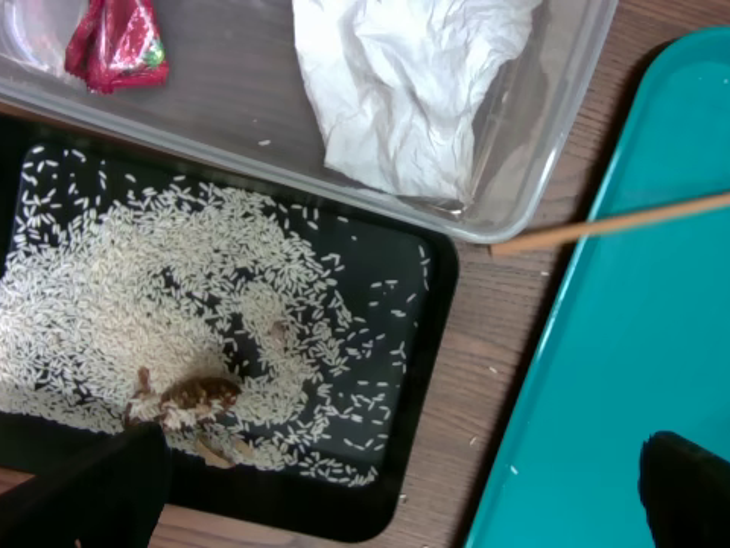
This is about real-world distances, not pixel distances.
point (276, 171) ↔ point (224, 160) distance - 31 mm
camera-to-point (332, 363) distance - 307 mm
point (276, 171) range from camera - 293 mm
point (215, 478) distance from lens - 322 mm
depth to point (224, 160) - 296 mm
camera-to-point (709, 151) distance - 279 mm
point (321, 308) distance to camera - 304 mm
